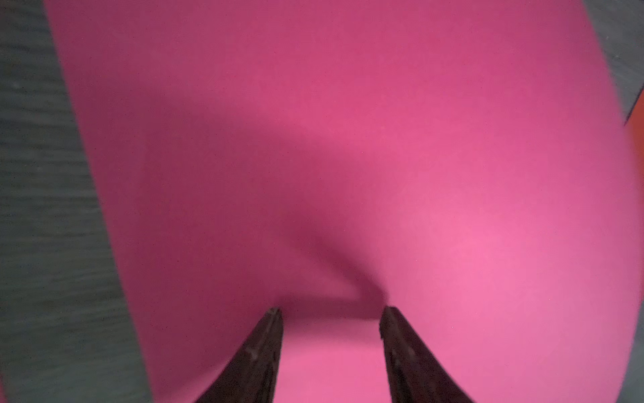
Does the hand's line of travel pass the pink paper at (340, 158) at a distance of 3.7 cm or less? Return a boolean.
False
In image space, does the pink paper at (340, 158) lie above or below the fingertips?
Above
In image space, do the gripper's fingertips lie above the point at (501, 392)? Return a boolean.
True
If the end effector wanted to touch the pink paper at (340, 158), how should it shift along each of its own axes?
0.5 cm right; 6.3 cm up; 1.4 cm forward
